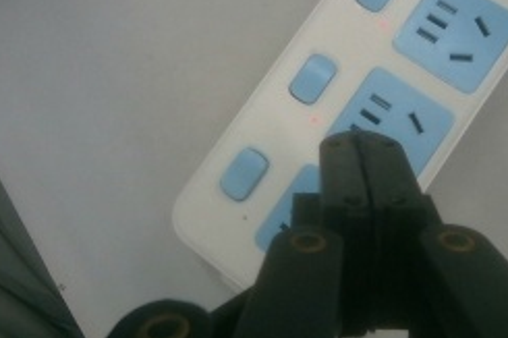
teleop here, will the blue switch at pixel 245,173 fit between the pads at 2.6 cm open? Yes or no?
Yes.

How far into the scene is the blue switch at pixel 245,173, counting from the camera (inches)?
6.2 in.

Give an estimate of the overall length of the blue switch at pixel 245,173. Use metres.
0.017 m.

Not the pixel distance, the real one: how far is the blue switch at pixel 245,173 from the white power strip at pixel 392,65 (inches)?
2.5 in.

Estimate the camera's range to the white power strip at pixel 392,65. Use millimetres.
160 mm.

